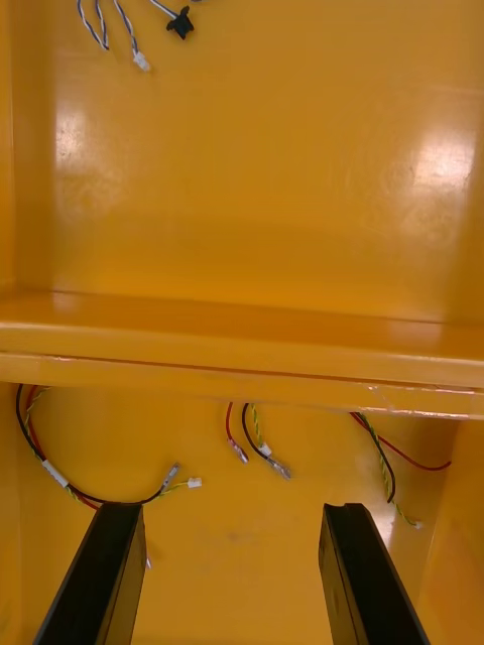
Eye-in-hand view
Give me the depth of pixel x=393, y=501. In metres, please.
About 0.278 metres
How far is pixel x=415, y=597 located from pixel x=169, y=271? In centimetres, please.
About 30.3 centimetres
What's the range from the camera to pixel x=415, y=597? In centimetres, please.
About 29.9 centimetres
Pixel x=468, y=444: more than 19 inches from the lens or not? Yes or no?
No
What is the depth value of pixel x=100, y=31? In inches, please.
About 8.4 inches
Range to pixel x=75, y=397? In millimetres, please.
About 262 millimetres
